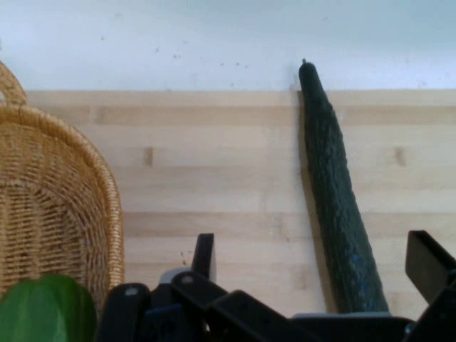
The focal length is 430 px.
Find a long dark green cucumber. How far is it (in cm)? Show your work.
Pixel: (334, 199)
Edge pixels: (312, 194), (351, 184)
Size in pixels = sqrt((351 - 312)^2 + (194 - 184)^2) = 40 px
Actual size ≈ 3.6 cm
Depth = focal length * actual size / size in pixels = 430 * 3.6 / 40 = 38.7 cm
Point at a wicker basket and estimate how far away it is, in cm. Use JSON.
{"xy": [57, 206], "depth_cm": 40.1}
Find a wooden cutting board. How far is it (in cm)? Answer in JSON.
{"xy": [214, 164], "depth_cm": 43.3}
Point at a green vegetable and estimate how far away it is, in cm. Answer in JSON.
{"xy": [46, 309], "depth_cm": 30.2}
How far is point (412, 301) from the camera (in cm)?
37.1
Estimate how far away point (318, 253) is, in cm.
39.0
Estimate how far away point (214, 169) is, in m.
0.430
